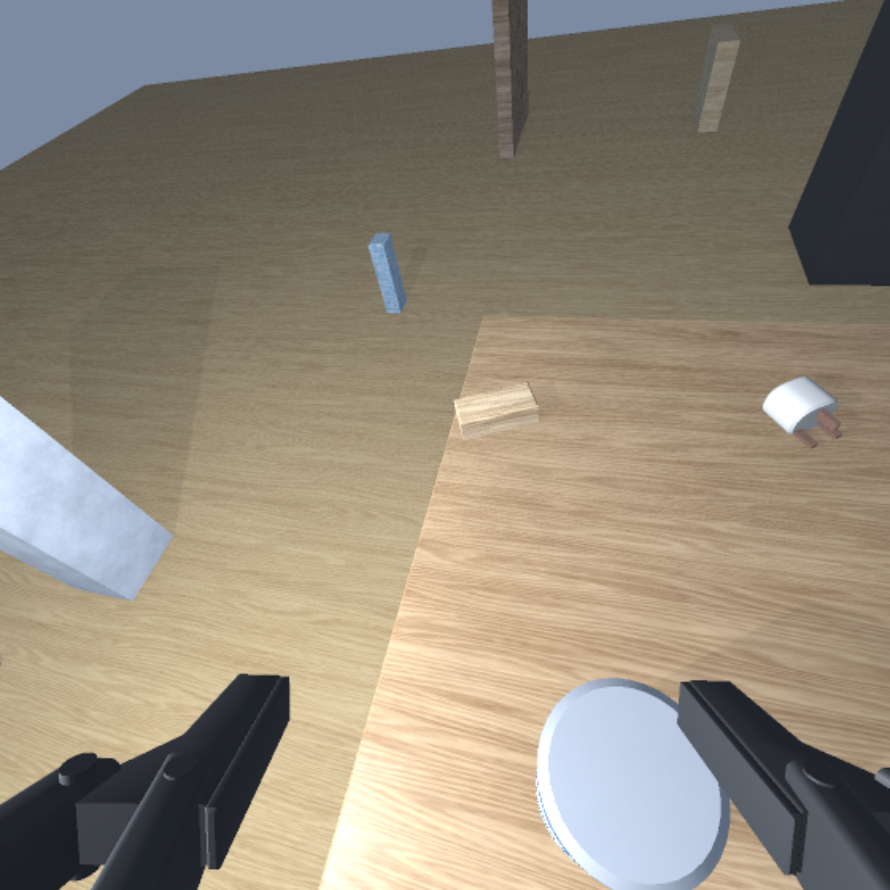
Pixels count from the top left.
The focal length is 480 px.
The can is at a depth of 6.7 in.
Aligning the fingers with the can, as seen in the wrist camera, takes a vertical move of 3.0 in down.
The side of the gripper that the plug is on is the right.
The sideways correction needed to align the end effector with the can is 2.3 in to the right.
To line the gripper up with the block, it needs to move 1.5 in to the right.
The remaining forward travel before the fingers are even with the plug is 10.7 in.
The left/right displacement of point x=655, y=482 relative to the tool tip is 6.3 in to the right.
